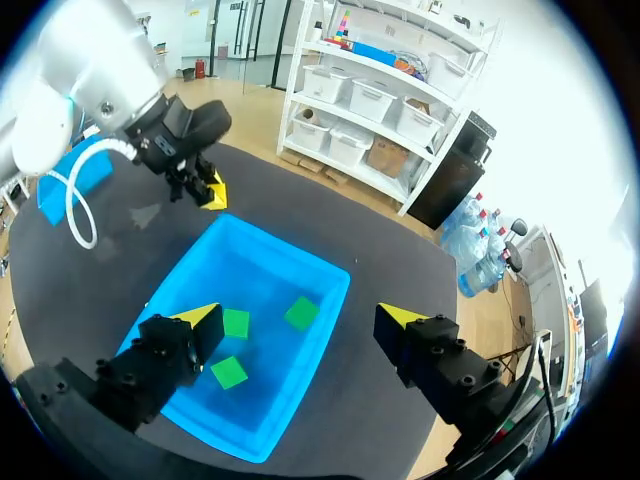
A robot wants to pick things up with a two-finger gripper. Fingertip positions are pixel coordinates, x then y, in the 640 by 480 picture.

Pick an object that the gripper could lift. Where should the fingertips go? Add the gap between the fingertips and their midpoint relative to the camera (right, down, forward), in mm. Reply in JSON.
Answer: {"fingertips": [[213, 380], [251, 362]], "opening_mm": 52, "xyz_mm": [-84, 156, 189]}

